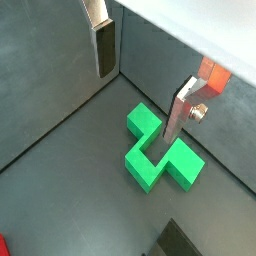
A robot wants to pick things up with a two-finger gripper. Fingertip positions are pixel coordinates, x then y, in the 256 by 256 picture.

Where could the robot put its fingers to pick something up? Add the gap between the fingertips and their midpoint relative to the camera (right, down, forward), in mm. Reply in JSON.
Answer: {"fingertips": [[127, 189], [153, 156]], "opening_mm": 74, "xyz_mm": [31, 63, 304]}

